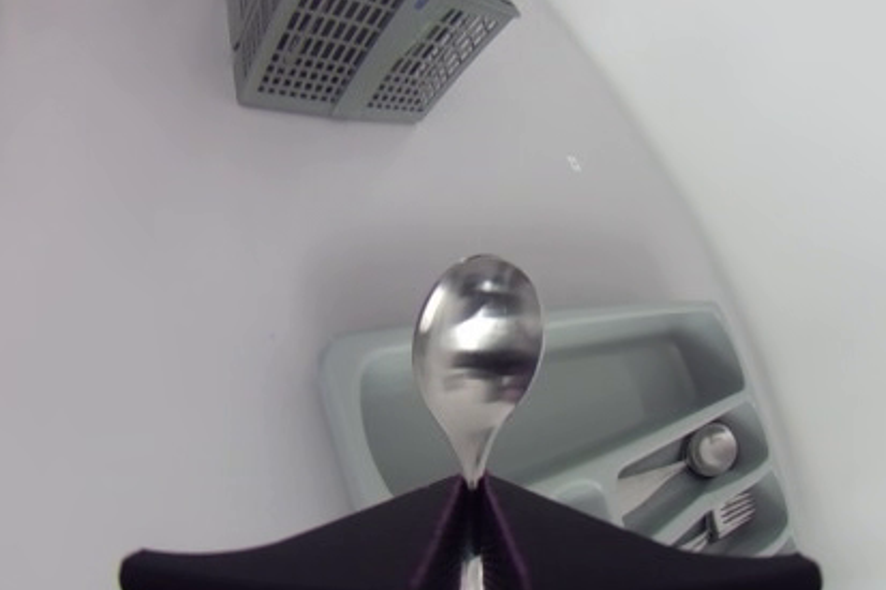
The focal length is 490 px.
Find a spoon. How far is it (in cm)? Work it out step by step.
Location: (481, 329)
Endpoints: (415, 338), (524, 393)
Size in the image = √((524 - 415)² + (393 - 338)²) = 122 px
True size ≈ 2.5 cm
Depth = focal length × true size / size in the image = 490 × 2.5 / 122 = 10.0 cm
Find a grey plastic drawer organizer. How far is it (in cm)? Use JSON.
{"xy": [638, 380], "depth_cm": 37.5}
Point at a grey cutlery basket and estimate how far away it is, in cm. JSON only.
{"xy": [342, 56], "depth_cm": 23.9}
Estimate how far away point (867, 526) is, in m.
0.500
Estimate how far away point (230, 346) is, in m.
0.198
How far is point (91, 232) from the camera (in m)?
0.169
